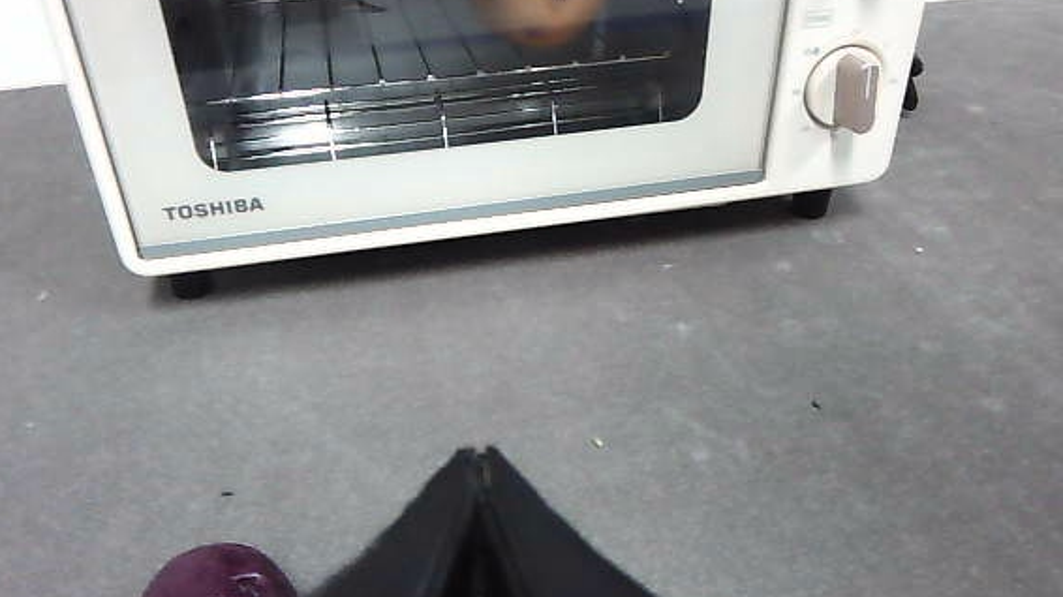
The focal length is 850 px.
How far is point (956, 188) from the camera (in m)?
0.469
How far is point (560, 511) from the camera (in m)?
0.283
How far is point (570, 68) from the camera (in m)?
0.370
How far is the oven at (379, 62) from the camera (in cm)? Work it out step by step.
Real span ≈ 35.7 cm
Edges: (64, 62), (909, 62)
Span in the image = 909 - 64 = 845 px
Depth = focal length × real span / span in the image = 850 × 35.7 / 845 = 35.9 cm
